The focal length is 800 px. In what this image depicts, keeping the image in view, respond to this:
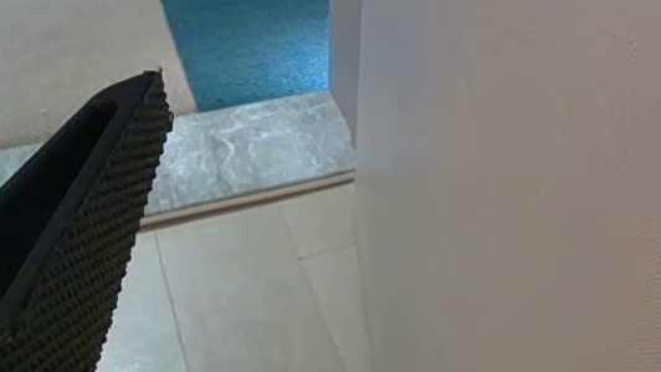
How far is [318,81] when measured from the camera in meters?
1.545

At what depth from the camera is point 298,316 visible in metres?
1.169

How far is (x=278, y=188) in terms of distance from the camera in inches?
52.48

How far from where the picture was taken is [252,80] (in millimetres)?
1554

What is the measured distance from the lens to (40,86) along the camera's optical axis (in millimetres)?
1545

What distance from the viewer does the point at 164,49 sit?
1624 mm

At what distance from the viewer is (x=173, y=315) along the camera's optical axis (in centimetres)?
117.6

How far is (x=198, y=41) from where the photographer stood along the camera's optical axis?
5.398 ft

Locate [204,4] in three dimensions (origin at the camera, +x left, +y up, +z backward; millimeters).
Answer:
(269, 393, -1746)

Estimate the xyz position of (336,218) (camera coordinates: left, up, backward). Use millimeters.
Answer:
(-11, -51, -1301)

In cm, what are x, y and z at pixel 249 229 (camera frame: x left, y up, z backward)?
(12.5, -6.7, -128.4)

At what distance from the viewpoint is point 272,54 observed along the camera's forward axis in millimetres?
1616
